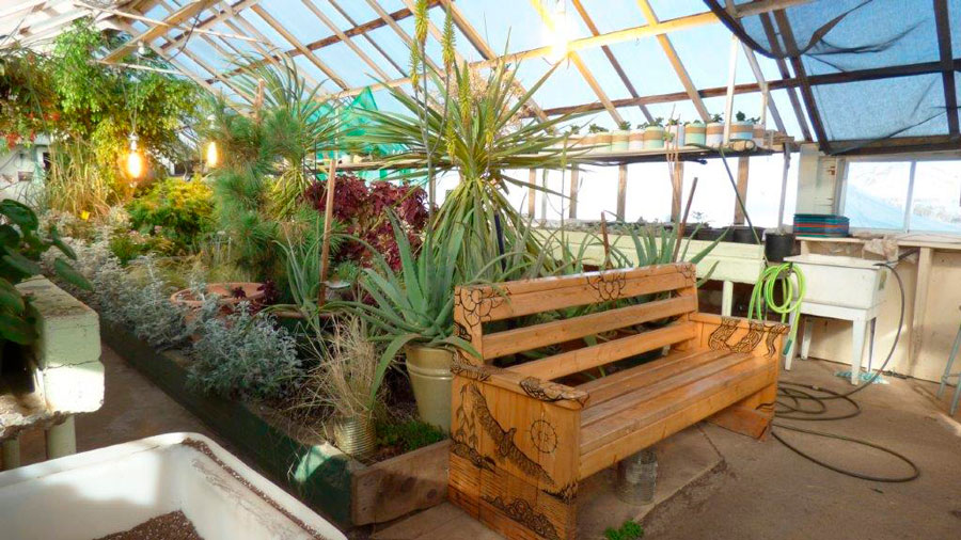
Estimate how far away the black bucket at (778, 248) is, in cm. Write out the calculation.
Opposite edges: (764, 246), (795, 246)
Real span: about 24.4 cm
Span in pixels = 795 - 764 = 31 px
Focal length: about 580 px
Distance = focal length * real span / span in pixels = 580 * 24.4 / 31 = 456.5 cm
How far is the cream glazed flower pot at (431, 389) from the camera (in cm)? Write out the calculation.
Opposite edges: (428, 346), (428, 425)
Real span: about 29.6 cm
Span in pixels = 425 - 346 = 79 px
Distance = focal length * real span / span in pixels = 580 * 29.6 / 79 = 217.3 cm
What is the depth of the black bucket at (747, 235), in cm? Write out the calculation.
Opposite edges: (726, 236), (763, 238)
Real span: about 30.1 cm
Span in pixels = sqrt((763 - 726)^2 + (238 - 236)^2) = 37 px
Distance = focal length * real span / span in pixels = 580 * 30.1 / 37 = 471.8 cm
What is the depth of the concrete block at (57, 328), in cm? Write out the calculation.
Opposite edges: (40, 276), (64, 366)
Real span: about 16.4 cm
Span in pixels = sqrt((64 - 40)^2 + (366 - 276)^2) = 93 px
Distance = focal length * real span / span in pixels = 580 * 16.4 / 93 = 102.3 cm
